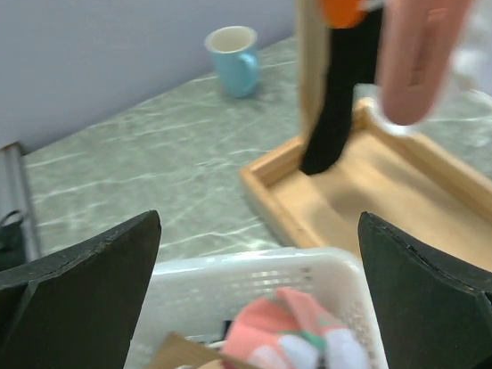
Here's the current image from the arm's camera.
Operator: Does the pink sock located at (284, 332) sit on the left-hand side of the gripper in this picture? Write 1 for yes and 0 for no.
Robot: 0
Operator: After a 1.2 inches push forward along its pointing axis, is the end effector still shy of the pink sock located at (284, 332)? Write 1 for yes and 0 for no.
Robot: 0
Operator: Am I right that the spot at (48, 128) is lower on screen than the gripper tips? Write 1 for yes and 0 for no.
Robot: 0
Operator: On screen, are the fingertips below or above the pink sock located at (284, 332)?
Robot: above
